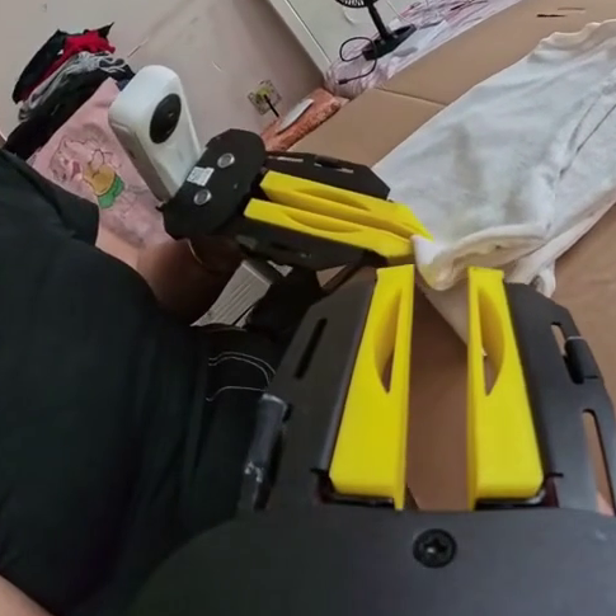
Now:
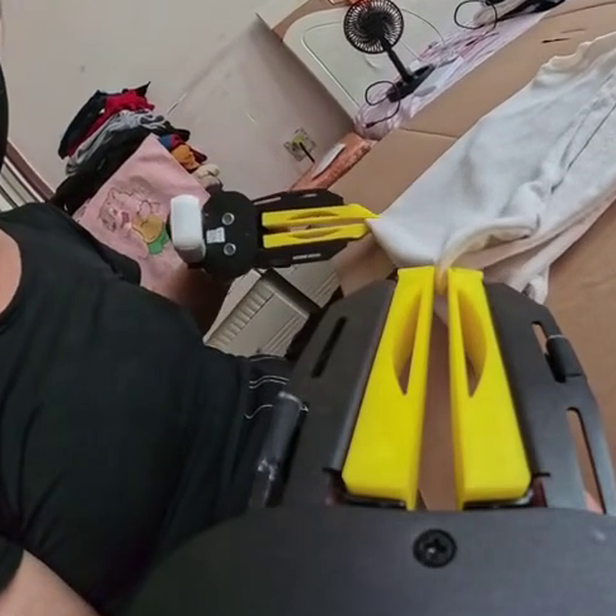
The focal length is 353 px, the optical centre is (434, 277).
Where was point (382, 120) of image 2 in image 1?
[356, 77]
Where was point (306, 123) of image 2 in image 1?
[274, 75]
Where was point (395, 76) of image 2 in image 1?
[373, 34]
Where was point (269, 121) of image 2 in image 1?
[235, 70]
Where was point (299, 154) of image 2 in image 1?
[262, 107]
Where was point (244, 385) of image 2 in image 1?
[202, 363]
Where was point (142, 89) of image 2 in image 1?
[105, 30]
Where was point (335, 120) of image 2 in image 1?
[305, 74]
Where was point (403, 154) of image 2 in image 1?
[381, 116]
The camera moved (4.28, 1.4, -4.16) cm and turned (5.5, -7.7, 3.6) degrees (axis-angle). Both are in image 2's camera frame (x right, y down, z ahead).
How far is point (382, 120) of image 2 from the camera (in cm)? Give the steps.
Match in image 1: (356, 77)
Lens distortion: too large to triangulate
Depth by eye ≈ 156.6 cm
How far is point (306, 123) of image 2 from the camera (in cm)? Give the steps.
Match in image 1: (274, 75)
Lens distortion: too large to triangulate
Depth by eye ≈ 219.5 cm
